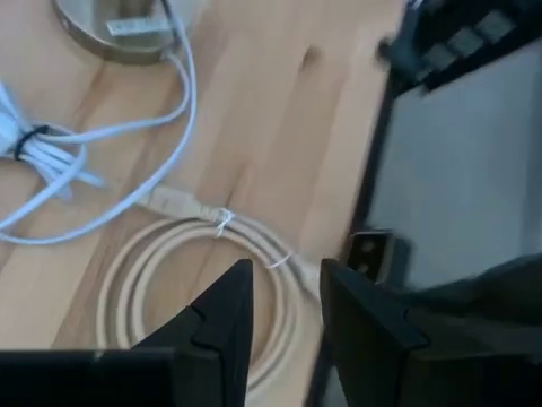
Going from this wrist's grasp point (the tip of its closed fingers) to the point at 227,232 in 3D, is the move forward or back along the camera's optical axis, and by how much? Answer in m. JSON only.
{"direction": "forward", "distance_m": 0.145}

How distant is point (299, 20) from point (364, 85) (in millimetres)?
86

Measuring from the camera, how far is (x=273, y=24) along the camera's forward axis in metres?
0.321

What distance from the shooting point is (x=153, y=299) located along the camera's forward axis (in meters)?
0.237

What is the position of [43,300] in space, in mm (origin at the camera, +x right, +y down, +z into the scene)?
(-135, 57, 207)

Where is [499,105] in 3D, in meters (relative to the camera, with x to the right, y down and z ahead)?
(1.196, -0.512, 1.970)

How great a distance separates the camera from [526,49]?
0.547 meters

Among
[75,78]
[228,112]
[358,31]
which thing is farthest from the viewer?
[358,31]

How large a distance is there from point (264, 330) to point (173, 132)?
0.525 ft

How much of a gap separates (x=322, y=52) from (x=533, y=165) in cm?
215.4

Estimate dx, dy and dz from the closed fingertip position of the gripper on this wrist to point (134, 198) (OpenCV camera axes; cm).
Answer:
(-8.8, -2.3, 11.2)

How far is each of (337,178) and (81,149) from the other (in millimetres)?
206

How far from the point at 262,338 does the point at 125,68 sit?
218 millimetres

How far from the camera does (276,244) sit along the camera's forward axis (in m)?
0.274

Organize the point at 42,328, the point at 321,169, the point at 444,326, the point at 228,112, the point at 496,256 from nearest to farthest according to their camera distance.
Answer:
1. the point at 444,326
2. the point at 42,328
3. the point at 228,112
4. the point at 321,169
5. the point at 496,256

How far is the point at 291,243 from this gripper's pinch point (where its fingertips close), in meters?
0.184

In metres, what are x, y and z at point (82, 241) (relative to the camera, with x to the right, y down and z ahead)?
(-0.118, 0.024, 0.223)

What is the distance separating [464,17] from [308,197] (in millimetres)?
418

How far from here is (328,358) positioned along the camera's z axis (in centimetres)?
29.4

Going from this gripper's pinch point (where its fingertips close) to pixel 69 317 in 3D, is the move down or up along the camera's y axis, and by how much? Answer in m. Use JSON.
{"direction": "down", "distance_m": 0.048}

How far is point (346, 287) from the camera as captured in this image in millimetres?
86

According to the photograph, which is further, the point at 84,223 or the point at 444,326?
the point at 84,223

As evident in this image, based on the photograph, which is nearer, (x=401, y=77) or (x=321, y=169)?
(x=321, y=169)

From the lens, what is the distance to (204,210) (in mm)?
245

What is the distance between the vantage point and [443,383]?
1.99 inches

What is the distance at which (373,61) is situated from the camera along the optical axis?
37.2 cm
